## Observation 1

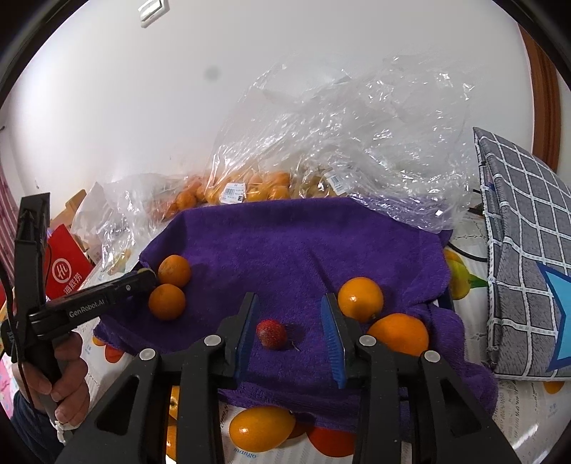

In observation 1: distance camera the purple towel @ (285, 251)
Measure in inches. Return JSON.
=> {"answer_in": 9.4}
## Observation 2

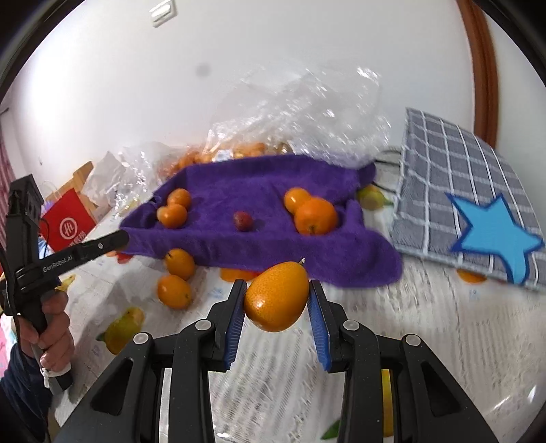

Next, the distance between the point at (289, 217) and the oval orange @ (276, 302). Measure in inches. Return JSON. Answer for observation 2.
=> {"answer_in": 6.1}
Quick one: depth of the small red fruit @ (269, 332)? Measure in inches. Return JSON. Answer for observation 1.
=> {"answer_in": 5.7}
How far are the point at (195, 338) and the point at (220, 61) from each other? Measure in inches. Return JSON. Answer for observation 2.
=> {"answer_in": 22.8}
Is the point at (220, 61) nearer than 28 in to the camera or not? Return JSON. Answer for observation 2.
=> {"answer": true}
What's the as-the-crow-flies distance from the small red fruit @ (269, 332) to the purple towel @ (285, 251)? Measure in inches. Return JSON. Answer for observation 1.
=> {"answer_in": 4.3}
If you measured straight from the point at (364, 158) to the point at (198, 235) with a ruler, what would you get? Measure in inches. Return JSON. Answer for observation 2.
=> {"answer_in": 9.1}
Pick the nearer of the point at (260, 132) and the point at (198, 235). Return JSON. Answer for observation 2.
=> {"answer": "point at (198, 235)"}
